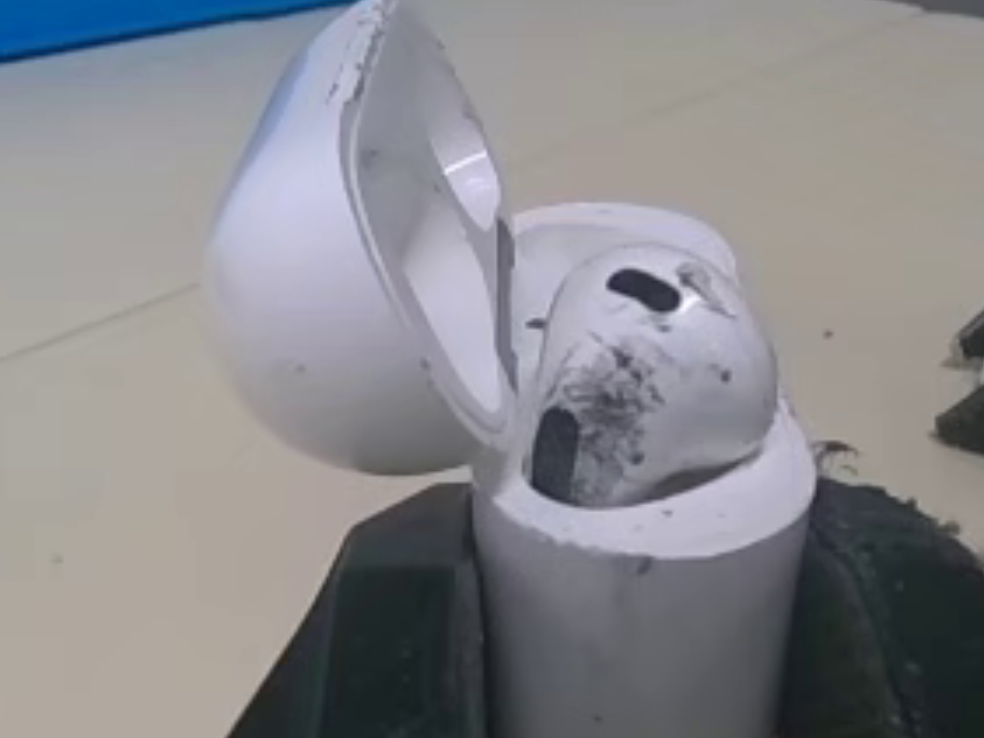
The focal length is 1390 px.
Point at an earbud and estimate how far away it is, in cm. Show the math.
Pixel: (656, 379)
Endpoints: (537, 375), (775, 375)
Apparent size = 775 - 537 = 238 px
True size ≈ 1.4 cm
Depth = focal length · true size / apparent size = 1390 · 1.4 / 238 = 8.2 cm
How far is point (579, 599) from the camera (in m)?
0.076
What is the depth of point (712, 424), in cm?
7.7
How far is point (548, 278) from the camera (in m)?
0.087
